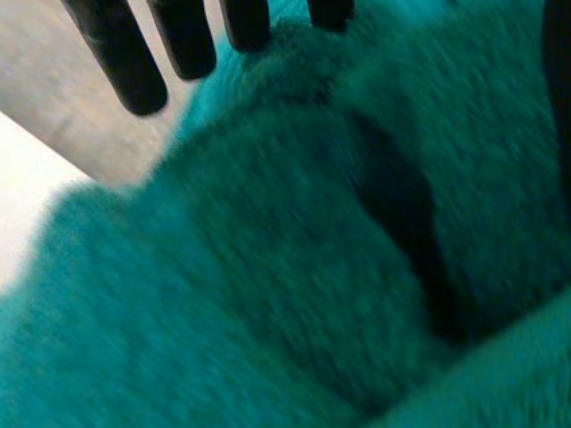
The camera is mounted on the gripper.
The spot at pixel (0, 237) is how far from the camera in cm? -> 38.5
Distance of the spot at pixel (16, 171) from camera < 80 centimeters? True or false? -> true
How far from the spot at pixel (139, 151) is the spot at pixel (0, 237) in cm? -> 17.6
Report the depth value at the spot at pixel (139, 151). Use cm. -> 53.4
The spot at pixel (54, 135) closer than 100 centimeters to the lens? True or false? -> true
